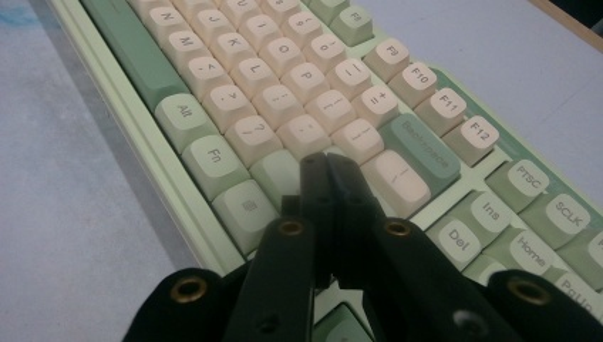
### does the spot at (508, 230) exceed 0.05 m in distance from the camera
yes

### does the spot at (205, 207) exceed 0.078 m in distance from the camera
yes

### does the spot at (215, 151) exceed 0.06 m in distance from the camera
yes

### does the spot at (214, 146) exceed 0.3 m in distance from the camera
no

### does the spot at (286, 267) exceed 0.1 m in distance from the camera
no

